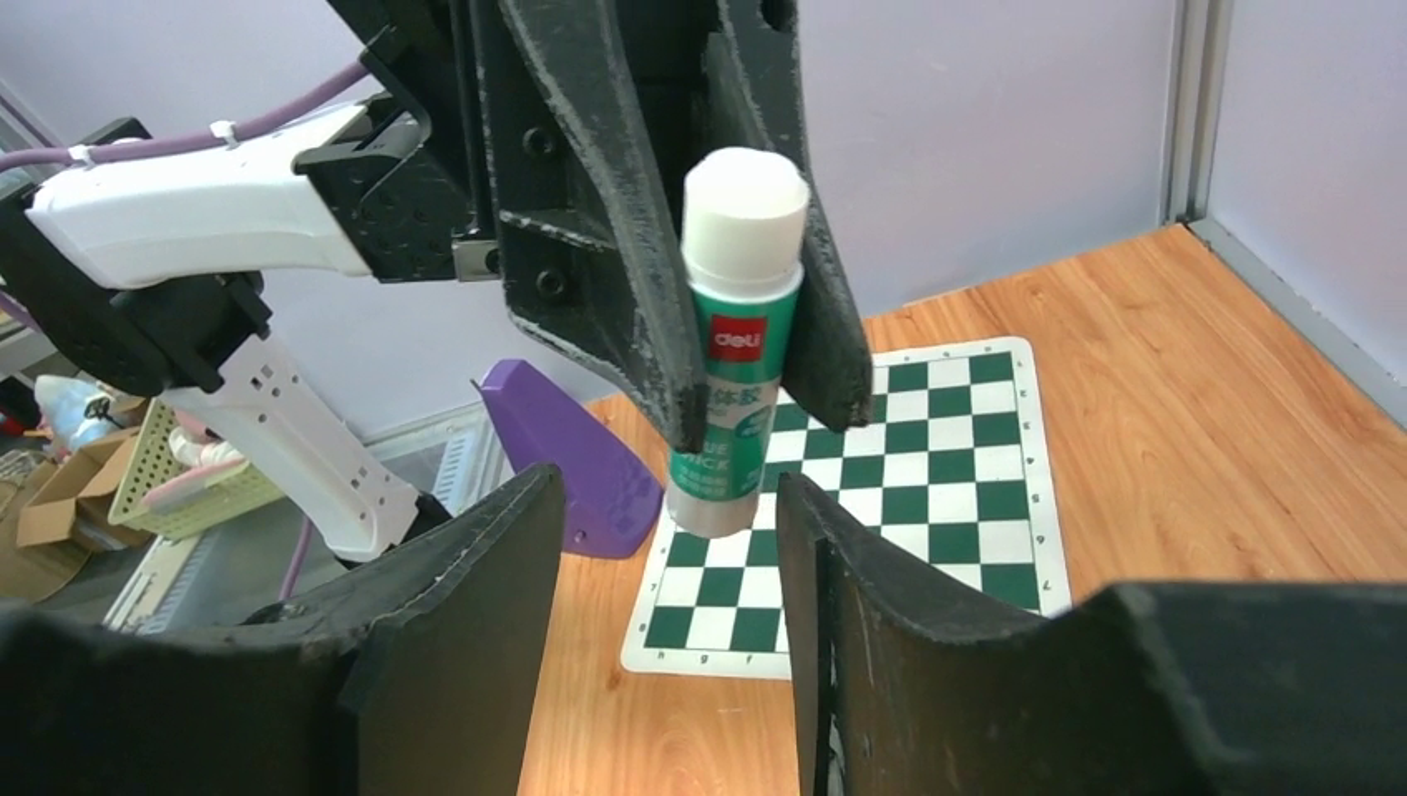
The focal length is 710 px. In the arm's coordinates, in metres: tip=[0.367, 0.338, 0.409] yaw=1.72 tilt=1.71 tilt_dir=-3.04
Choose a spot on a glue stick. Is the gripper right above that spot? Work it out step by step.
Glue stick: pixel (739, 332)
Where the gripper would land: (668, 479)
Gap right in the image ≈ 0.026 m
Gap up in the image ≈ -0.012 m (measured parallel to the ground, though from here the point appears above the landing spot)
Image right, in the arm's axes = (cos(yaw), sin(yaw)) = (cos(1.72), sin(1.72)) = (-0.149, 0.989)
Image up, in the arm's axes = (-sin(yaw), cos(yaw)) = (-0.989, -0.149)
Move = gap right · image right + gap up · image up = 0.026 · (-0.149, 0.989) + (-0.012) · (-0.989, -0.149) = (0.008, 0.028) m
Goal = tip + move = (0.367, 0.338) + (0.008, 0.028) = (0.375, 0.366) m
Length of the move = √(0.008² + 0.028²) = 0.029 m
Lined up (within 0.02 m)? 0.029 ≥ 0.02, so no
